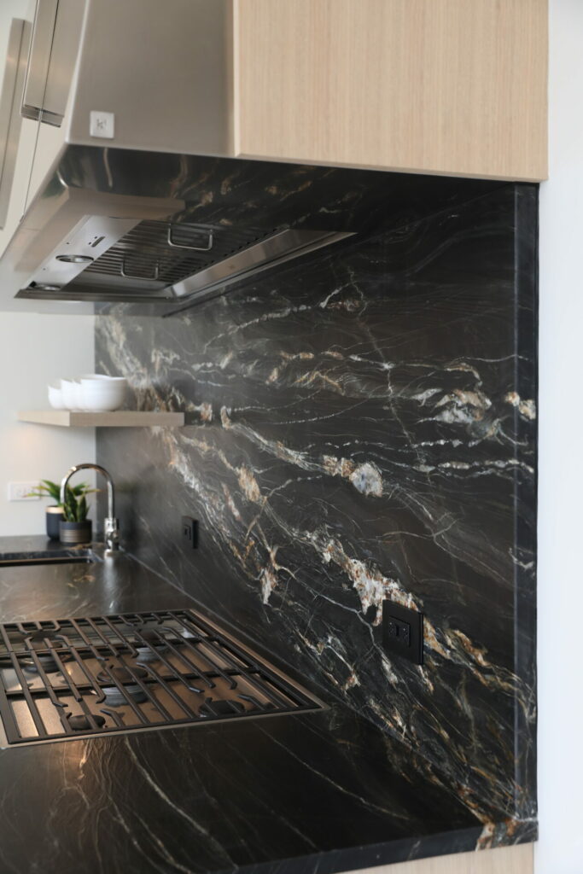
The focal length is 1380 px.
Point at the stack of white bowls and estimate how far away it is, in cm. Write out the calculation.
Pixel: (89, 393)
Opposite edges: (49, 397), (125, 391)
Size in the image = √((125 − 49)² + (397 − 391)²) = 76 px
True size ≈ 21.7 cm
Distance from the camera = focal length × true size ÷ size in the image = 1380 × 21.7 ÷ 76 = 394.0 cm
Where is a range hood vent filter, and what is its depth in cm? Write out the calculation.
Pixel: (177, 261)
Opposite edges: (17, 295), (351, 235)
Size in the image = √((351 − 17)² + (295 − 235)²) = 339 px
True size ≈ 74.1 cm
Distance from the camera = focal length × true size ÷ size in the image = 1380 × 74.1 ÷ 339 = 301.6 cm
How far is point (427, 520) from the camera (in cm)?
246.5
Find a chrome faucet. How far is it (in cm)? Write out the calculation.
Pixel: (111, 504)
Opposite edges: (78, 464), (119, 547)
Size in the image = √((119 − 78)² + (547 − 464)²) = 93 px
True size ≈ 29.3 cm
Distance from the camera = focal length × true size ÷ size in the image = 1380 × 29.3 ÷ 93 = 434.8 cm
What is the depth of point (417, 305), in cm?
249.4
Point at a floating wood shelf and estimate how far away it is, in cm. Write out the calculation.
Pixel: (102, 419)
Opposite edges: (19, 416), (183, 421)
Size in the image = √((183 − 19)² + (421 − 416)²) = 164 px
True size ≈ 45.5 cm
Distance from the camera = focal length × true size ÷ size in the image = 1380 × 45.5 ÷ 164 = 382.9 cm
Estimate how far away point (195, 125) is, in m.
2.176
